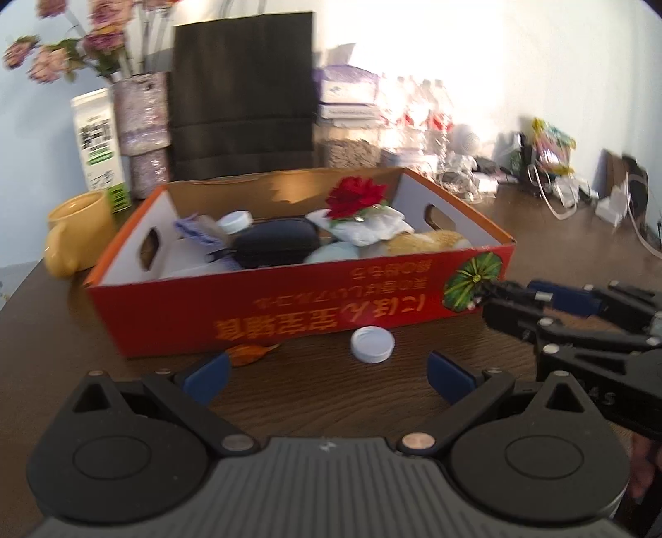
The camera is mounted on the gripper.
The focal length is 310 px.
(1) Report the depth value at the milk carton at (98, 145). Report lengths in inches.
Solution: ~15.1 inches
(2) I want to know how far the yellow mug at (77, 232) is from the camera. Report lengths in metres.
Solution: ~0.276 metres
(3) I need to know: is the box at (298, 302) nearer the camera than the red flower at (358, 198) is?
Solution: yep
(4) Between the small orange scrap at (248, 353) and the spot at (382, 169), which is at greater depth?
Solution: the spot at (382, 169)
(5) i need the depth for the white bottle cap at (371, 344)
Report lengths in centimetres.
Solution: ~21.6 centimetres
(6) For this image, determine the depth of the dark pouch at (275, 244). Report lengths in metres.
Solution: ~0.231 metres
